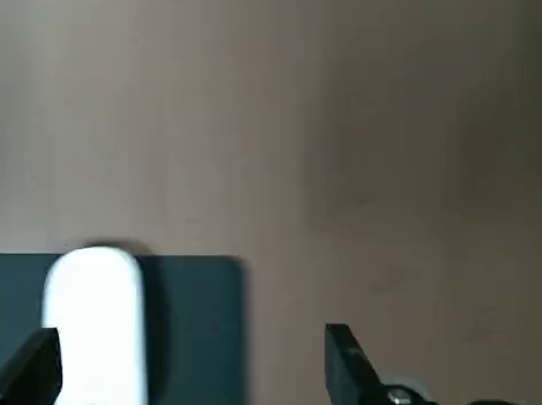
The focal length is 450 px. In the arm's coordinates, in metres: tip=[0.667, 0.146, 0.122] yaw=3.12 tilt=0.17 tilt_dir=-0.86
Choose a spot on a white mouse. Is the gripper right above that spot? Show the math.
White mouse: at (93, 298)
Where the gripper would land: (229, 263)
Offset right in the picture: about -0.081 m
Offset up in the picture: about -0.020 m
Picture right, in the arm's axes = (cos(yaw), sin(yaw)) = (cos(3.12), sin(3.12)) = (-1.000, 0.022)
Picture up, in the arm's axes = (-sin(yaw), cos(yaw)) = (-0.022, -1.000)
Move = offset right * picture right + offset up * picture up = -0.081 * (-1.000, 0.022) + (-0.020) * (-0.022, -1.000) = (0.081, 0.018) m
Goal = tip + move = (0.667, 0.146) + (0.081, 0.018) = (0.748, 0.164) m
Length of the move = sqrt(0.081^2 + 0.018^2) = 0.083 m
Lined up (within 0.02 m)? 0.083 >= 0.02, so no
